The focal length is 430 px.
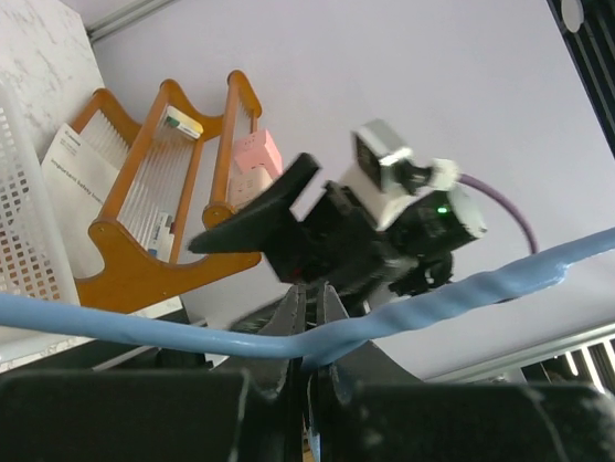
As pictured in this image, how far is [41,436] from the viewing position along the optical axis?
31 millimetres

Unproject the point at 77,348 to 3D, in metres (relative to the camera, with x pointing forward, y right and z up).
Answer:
(0.626, -0.333, -0.171)

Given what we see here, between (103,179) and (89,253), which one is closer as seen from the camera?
(89,253)

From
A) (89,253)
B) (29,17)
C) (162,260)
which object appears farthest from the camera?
(29,17)

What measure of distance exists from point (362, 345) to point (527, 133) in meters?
0.91

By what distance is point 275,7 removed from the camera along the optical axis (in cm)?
97.2

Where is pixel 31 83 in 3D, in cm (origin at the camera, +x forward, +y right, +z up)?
(74.8, -47.1, 25.2)

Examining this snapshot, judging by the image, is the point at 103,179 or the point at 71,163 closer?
the point at 71,163

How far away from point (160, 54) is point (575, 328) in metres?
1.08

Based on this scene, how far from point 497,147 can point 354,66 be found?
34.4 centimetres

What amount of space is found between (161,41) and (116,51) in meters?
0.12

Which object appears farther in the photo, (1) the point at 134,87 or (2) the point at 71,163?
(1) the point at 134,87

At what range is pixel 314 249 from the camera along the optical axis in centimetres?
35.7

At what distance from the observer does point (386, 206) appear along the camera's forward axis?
33.2 centimetres

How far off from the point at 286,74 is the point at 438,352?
0.68m

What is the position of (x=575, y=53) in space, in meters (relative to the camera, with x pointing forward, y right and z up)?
(2.739, 1.721, 1.137)

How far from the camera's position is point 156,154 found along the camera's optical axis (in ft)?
2.43

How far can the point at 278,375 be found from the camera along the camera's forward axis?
0.07 m

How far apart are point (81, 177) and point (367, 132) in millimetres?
563

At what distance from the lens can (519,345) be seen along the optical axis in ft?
2.82

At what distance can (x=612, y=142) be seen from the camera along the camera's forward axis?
272.9 cm

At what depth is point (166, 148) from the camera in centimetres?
78.7

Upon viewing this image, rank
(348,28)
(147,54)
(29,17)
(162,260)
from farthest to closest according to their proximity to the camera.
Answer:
1. (147,54)
2. (348,28)
3. (29,17)
4. (162,260)
